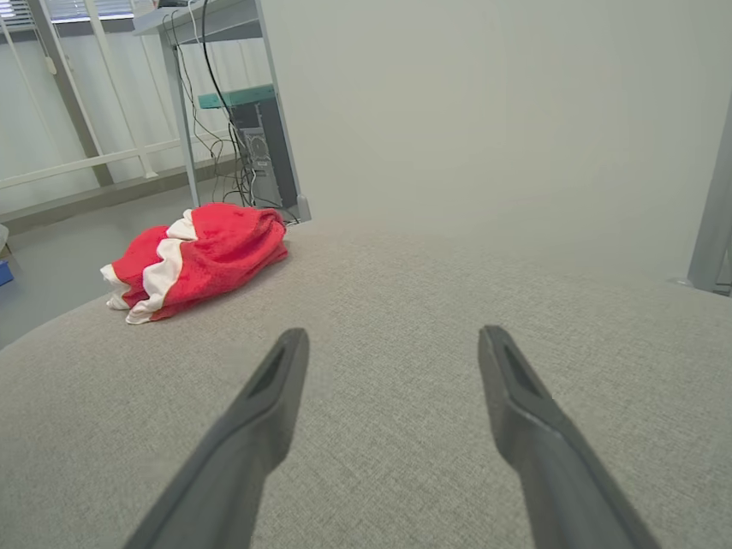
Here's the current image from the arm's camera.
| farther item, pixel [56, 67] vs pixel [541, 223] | pixel [56, 67] |
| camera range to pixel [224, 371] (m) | 0.301 |
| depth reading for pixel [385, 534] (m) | 0.180 |
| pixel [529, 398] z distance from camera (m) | 0.083 |
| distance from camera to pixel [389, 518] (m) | 0.186 |
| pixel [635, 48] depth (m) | 0.509 |
